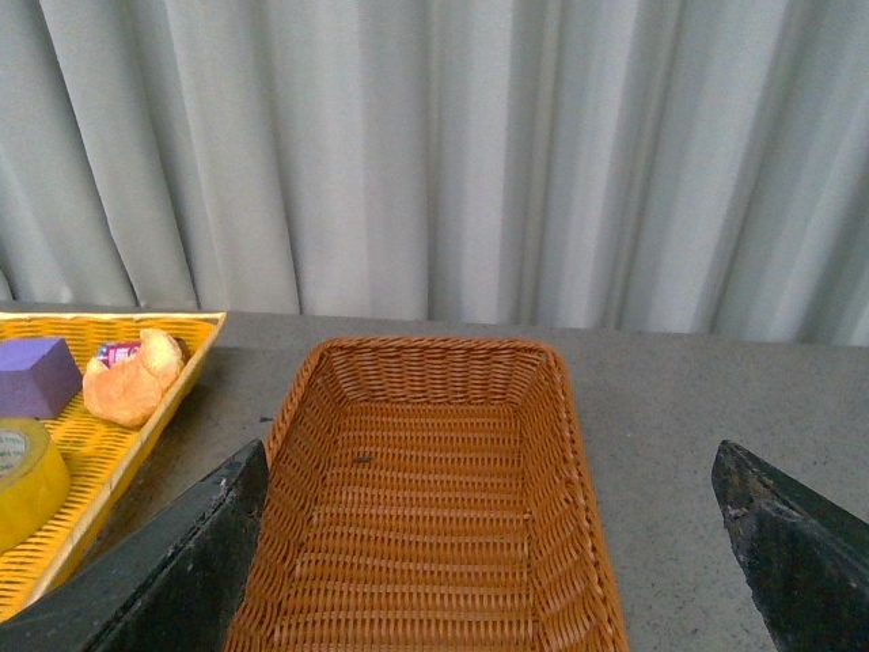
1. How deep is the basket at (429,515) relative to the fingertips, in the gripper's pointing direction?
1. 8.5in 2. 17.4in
1
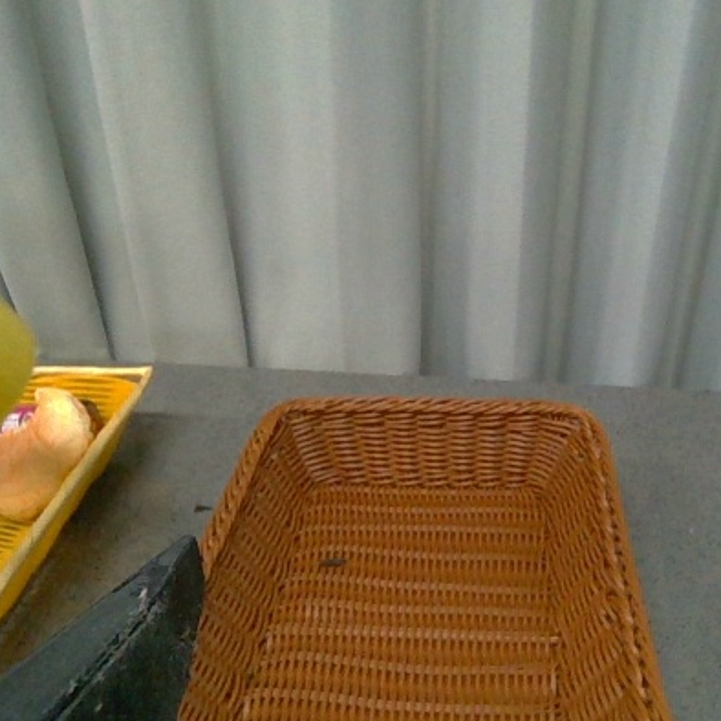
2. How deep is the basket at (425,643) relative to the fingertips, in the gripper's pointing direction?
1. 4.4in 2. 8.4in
2
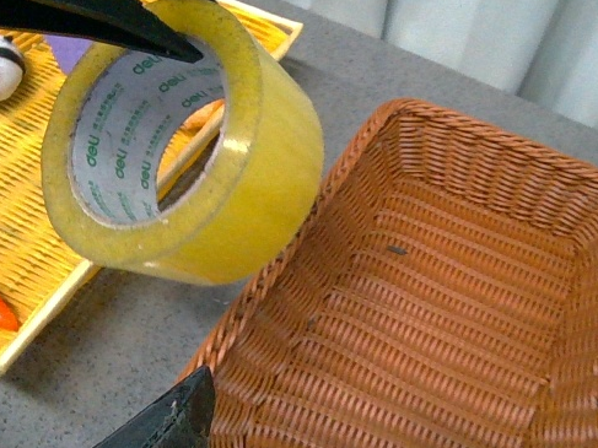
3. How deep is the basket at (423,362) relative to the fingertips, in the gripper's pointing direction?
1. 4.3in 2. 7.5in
2
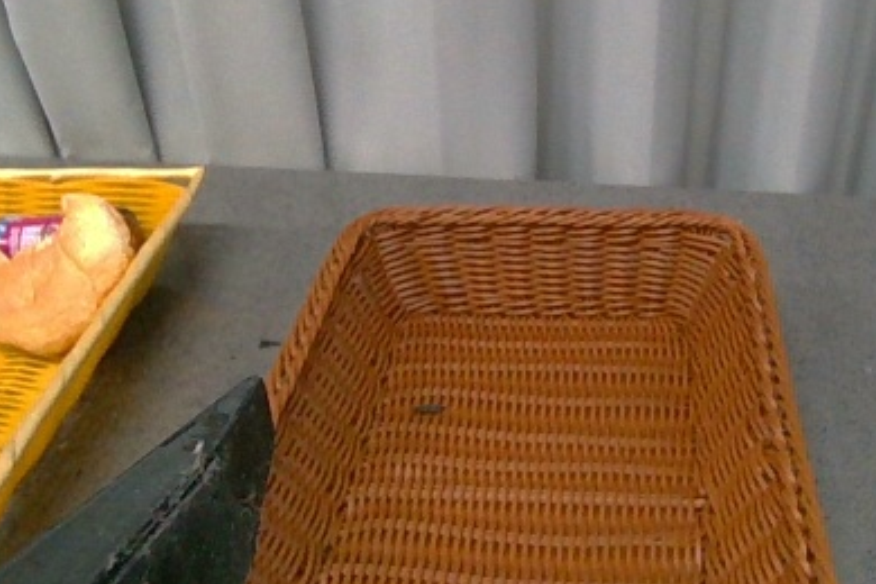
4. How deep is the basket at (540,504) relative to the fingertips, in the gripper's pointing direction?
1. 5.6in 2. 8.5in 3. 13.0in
2
